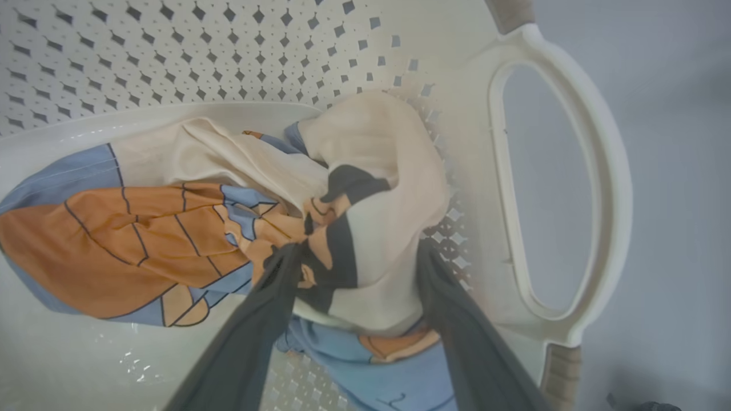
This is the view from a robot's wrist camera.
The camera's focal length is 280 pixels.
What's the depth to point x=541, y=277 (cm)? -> Approximately 29.6 centimetres.
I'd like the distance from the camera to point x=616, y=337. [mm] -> Approximately 318 millimetres.
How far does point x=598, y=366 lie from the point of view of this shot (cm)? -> Approximately 30.7 centimetres.
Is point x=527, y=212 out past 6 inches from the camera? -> Yep.
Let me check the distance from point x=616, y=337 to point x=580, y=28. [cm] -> Approximately 38.1 centimetres.
